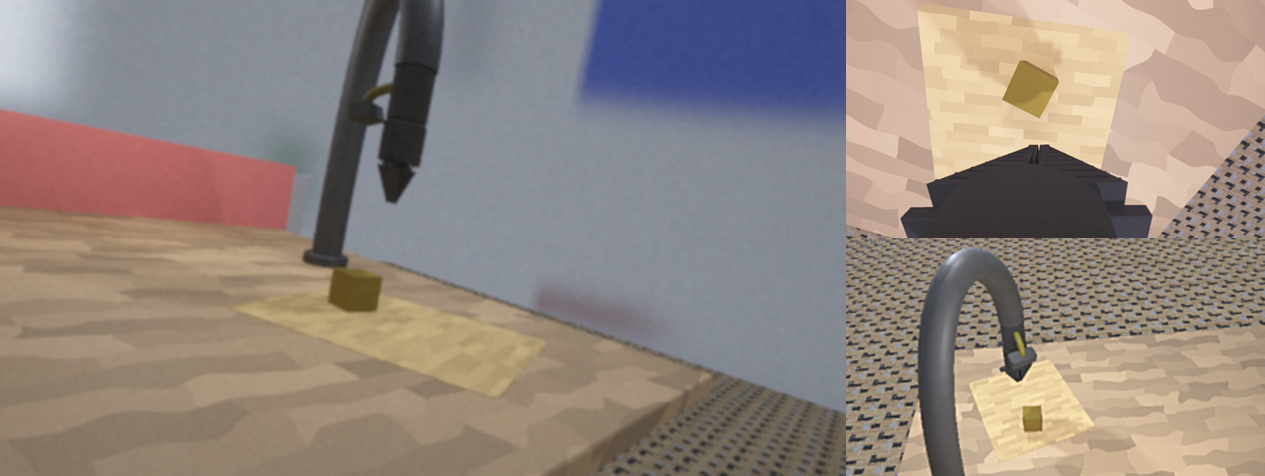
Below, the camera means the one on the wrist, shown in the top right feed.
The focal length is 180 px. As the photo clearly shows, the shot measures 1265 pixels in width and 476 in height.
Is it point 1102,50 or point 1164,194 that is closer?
point 1102,50

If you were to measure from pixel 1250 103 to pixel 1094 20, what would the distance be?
0.27 metres

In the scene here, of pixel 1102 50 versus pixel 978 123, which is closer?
pixel 1102 50

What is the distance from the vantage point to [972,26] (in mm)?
227

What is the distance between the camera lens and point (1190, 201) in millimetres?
1410

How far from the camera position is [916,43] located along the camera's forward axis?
232 mm

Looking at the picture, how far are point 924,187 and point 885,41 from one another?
0.23 meters

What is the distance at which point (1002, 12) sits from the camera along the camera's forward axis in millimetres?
224

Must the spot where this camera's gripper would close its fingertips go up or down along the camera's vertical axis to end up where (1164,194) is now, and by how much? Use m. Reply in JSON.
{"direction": "down", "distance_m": 0.114}

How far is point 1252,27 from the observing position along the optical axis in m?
0.24

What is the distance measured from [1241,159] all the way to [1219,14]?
1.62 m

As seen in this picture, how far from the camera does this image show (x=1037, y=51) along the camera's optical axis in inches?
9.37

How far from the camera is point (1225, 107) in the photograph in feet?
0.89

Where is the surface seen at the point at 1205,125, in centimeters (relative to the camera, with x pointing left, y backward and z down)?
(-23.6, -27.9, 1.0)

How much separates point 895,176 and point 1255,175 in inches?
82.65

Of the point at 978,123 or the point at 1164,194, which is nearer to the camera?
the point at 978,123

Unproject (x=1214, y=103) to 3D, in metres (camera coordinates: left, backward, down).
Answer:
(-0.240, -0.268, -0.024)

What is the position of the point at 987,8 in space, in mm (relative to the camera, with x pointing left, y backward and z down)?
(85, -221, -138)

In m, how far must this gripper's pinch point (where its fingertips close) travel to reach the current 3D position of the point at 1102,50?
0.18

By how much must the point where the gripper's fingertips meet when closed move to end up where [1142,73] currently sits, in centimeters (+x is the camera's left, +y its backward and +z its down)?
(-13.5, -13.6, -8.7)

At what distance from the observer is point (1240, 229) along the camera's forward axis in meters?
1.52

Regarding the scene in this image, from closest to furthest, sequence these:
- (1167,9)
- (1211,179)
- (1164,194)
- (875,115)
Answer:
(1167,9), (875,115), (1164,194), (1211,179)

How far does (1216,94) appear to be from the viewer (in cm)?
26.4

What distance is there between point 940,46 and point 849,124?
19.1cm

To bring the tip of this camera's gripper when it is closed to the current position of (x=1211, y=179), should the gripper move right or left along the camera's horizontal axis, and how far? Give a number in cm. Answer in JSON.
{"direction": "right", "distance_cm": 119.5}

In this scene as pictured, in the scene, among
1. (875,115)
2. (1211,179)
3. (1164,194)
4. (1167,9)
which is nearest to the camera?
(1167,9)

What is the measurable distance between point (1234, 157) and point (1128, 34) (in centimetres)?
164.6
